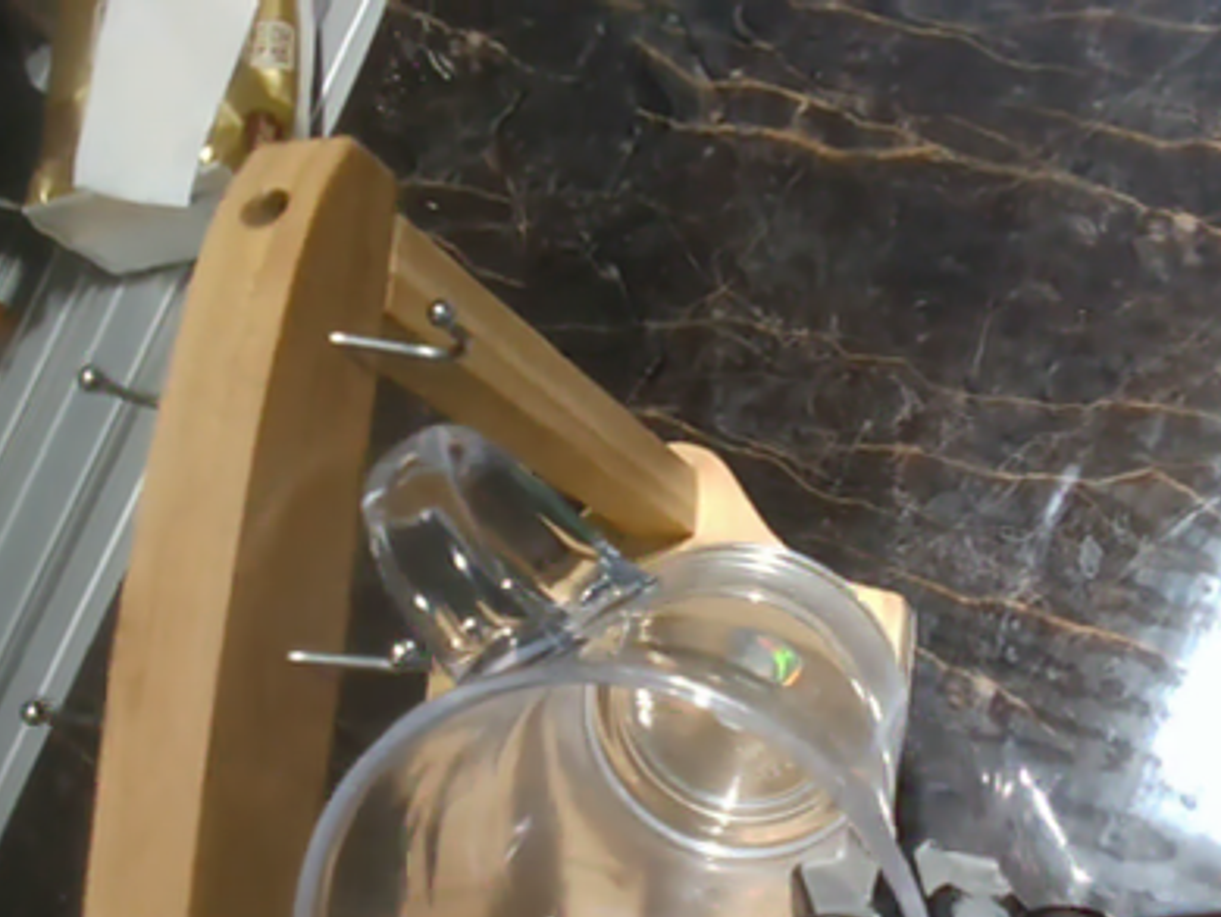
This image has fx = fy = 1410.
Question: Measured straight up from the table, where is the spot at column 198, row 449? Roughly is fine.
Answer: 22 centimetres.

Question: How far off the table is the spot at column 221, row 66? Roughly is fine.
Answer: 5 centimetres.

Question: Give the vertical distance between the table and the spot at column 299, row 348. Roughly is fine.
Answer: 22 centimetres.

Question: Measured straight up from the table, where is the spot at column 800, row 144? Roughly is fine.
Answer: 0 centimetres.

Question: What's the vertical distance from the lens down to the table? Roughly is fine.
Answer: 41 centimetres.

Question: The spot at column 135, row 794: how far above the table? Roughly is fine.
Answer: 22 centimetres.

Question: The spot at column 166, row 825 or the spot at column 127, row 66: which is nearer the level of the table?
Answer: The spot at column 127, row 66.

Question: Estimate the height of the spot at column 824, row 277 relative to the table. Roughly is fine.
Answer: 0 centimetres.

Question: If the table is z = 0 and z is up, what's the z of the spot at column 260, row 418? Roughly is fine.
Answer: 22 centimetres.

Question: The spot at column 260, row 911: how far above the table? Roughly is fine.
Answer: 20 centimetres.

